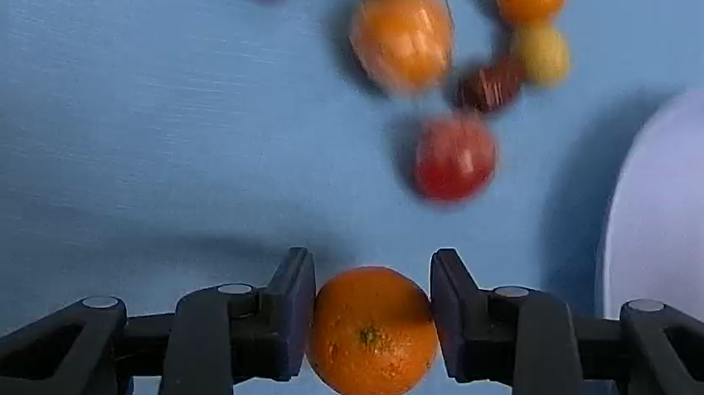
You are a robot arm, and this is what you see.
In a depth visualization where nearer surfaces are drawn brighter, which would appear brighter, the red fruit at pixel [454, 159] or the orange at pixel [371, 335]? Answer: the orange
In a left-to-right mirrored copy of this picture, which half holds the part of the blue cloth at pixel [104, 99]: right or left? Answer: right
